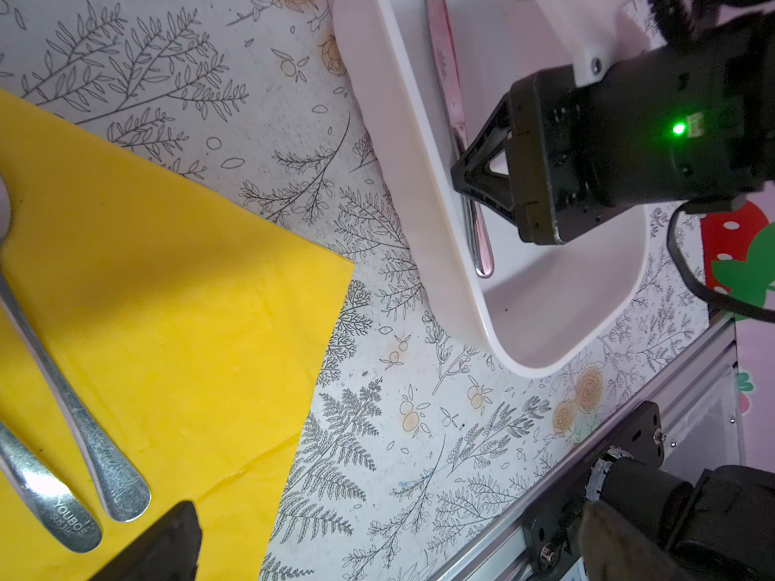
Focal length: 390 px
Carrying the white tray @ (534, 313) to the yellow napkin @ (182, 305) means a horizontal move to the left in the frame.
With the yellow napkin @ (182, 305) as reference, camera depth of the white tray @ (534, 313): farther.
